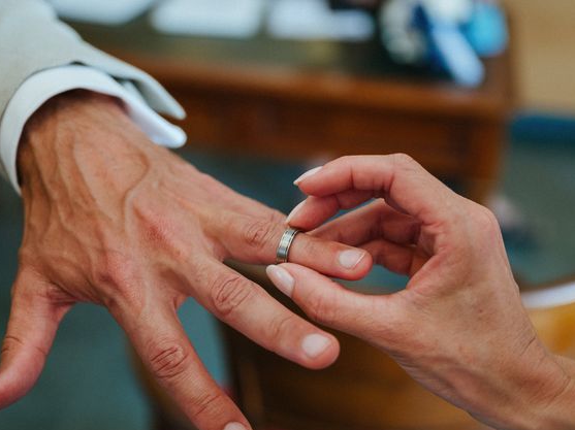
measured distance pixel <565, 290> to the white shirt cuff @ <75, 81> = 26 centimeters
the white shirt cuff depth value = 52 centimeters
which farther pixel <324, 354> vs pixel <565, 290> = pixel <565, 290>
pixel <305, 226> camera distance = 49 centimeters
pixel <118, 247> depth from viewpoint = 49 centimeters
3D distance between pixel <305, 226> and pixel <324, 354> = 8 centimeters
